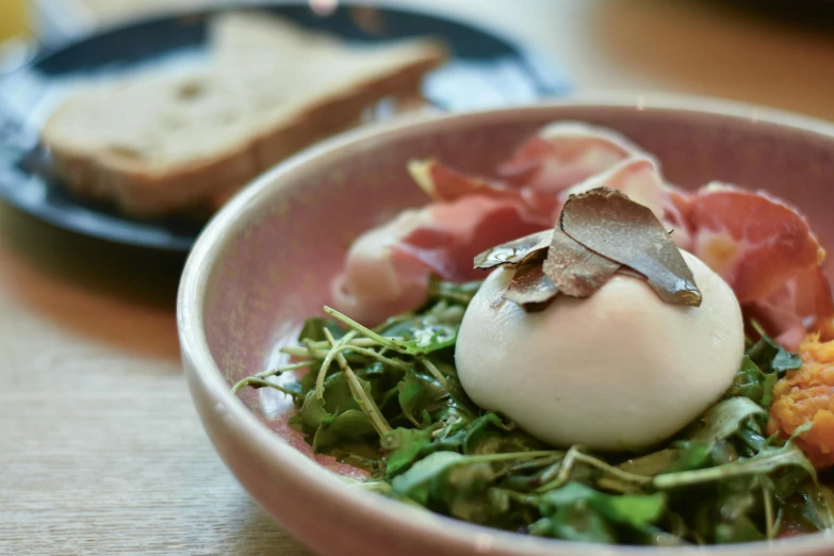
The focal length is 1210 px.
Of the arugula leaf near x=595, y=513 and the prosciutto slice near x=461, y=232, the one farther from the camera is the prosciutto slice.
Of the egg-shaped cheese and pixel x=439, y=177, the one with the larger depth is pixel x=439, y=177.
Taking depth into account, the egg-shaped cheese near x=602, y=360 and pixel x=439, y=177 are 0.12 m apart.
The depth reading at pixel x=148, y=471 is 0.35 m.
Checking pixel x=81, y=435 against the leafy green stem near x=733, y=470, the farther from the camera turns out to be pixel x=81, y=435.
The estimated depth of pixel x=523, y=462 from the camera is 0.29 m.
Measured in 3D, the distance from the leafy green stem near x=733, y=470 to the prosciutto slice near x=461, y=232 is 0.13 m.
